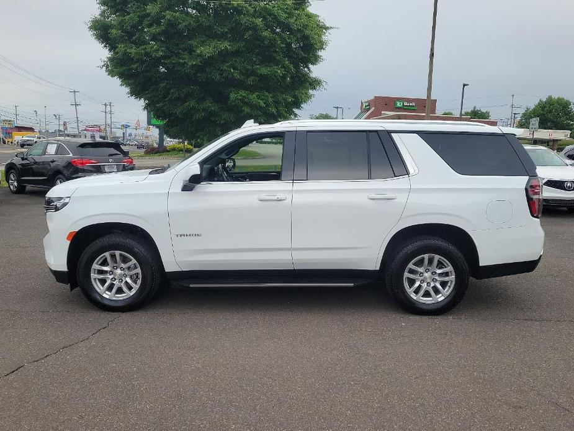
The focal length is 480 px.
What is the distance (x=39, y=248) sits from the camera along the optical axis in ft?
24.7

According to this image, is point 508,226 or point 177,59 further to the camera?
point 177,59

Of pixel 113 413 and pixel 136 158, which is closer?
pixel 113 413

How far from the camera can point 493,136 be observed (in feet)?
15.7

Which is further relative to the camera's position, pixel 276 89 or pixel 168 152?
pixel 168 152

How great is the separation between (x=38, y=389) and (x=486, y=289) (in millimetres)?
4731

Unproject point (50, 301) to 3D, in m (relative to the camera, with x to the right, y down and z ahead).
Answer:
(-2.54, 0.92, 5.12)

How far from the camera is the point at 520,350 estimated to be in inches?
155

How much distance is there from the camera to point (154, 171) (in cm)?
537

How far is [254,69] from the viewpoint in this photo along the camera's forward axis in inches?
734

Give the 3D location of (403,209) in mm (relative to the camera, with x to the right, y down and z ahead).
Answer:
(1117, -56, 4566)

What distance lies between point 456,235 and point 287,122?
203cm

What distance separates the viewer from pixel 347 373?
350 cm

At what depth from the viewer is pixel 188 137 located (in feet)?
71.3

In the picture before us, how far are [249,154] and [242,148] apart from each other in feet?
0.67

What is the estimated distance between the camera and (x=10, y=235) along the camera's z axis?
8.53 m

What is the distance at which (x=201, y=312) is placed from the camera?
15.8 ft

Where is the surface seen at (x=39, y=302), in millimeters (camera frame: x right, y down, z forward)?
(-2641, 923, 5086)

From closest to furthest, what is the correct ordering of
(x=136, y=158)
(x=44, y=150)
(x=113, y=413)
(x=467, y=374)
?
(x=113, y=413), (x=467, y=374), (x=44, y=150), (x=136, y=158)

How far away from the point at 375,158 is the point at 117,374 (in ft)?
9.80

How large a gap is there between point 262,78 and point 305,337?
16627 millimetres

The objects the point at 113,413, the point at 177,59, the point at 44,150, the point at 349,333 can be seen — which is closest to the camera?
the point at 113,413

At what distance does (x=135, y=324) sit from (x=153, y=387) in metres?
1.30
